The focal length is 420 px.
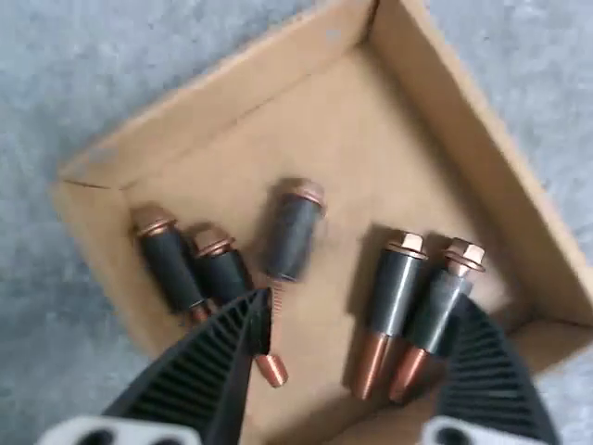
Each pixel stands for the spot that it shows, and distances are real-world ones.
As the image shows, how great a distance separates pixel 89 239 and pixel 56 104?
0.290 ft

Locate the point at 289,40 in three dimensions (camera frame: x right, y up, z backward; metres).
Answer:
(-0.007, 0.071, -0.163)

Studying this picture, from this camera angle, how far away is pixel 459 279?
170 mm

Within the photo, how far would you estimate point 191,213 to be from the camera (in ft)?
0.64

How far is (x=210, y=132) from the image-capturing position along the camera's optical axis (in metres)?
0.19

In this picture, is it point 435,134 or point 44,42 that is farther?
point 44,42

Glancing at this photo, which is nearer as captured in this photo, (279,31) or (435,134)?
(279,31)

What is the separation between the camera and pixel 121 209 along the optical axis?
188 mm

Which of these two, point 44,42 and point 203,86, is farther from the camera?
point 44,42

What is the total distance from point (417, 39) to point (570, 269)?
0.10m

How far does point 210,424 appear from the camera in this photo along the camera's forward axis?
8.0 centimetres

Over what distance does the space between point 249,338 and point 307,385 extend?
0.09 m

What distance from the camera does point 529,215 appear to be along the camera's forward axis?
15.4 centimetres

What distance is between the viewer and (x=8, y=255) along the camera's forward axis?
0.660ft

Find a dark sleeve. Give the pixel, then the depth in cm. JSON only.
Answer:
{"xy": [172, 263], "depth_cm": 17.8}

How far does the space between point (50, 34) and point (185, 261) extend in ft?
0.44

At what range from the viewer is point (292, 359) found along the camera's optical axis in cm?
18.8

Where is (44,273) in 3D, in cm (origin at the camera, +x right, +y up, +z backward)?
(-12.5, -2.4, -19.9)

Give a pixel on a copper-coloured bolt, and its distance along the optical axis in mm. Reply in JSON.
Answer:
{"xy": [408, 246], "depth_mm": 174}
